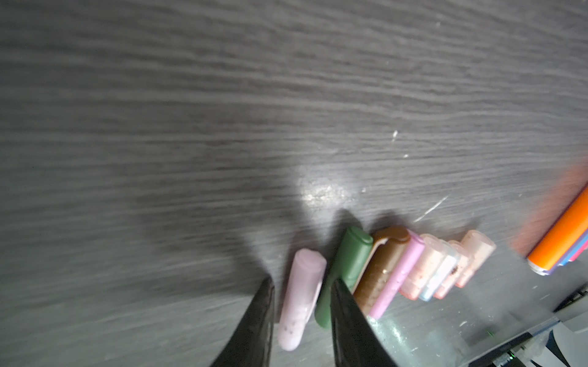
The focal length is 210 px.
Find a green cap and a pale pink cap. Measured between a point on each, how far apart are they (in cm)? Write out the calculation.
Green cap: pixel (345, 264), depth ≈ 9.3 cm
Pale pink cap: pixel (302, 295), depth ≈ 9.2 cm
Offset in the image plane ≈ 2.3 cm
Depth offset = 9.3 − 9.2 = 0.1 cm
Total distance = √(offset in the image plane² + depth offset²) = √(2.3² + 0.1²) = 2.3 cm
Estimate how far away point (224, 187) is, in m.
0.066
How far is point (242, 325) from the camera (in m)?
0.067
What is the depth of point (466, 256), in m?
0.123
